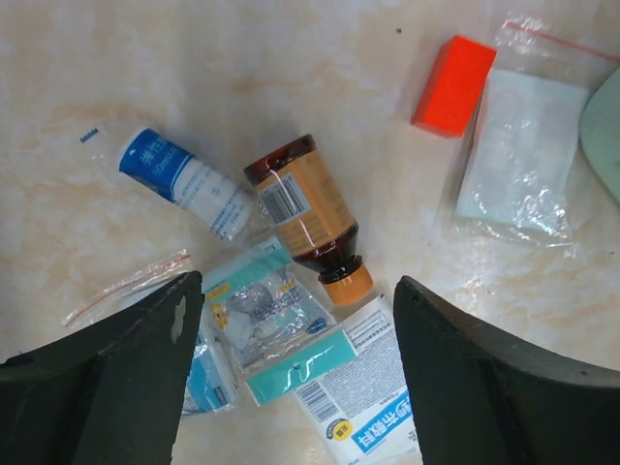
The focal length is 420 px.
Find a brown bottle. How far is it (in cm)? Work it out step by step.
Location: (291, 178)
Edges: (275, 150), (354, 300)
Size in the image = sqrt((354 - 275)^2 + (300 - 150)^2) = 170 px
True size: about 9.8 cm
Distance from the camera = focal length * true size / size in the image = 420 * 9.8 / 170 = 24.2 cm
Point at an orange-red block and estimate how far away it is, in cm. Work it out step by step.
Location: (453, 89)
Edges: (436, 133), (473, 41)
Size in the image = sqrt((473 - 436)^2 + (133 - 41)^2) = 99 px
True size: about 5.2 cm
Distance from the camera = focal length * true size / size in the image = 420 * 5.2 / 99 = 22.1 cm
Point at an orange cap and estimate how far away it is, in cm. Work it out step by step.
Location: (348, 290)
Edges: (330, 297), (370, 276)
Size in the image = sqrt((370 - 330)^2 + (297 - 276)^2) = 45 px
True size: about 2.7 cm
Distance from the camera = focal length * true size / size in the image = 420 * 2.7 / 45 = 25.2 cm
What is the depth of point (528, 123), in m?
0.252
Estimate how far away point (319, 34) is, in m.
0.252
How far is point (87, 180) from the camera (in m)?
0.275
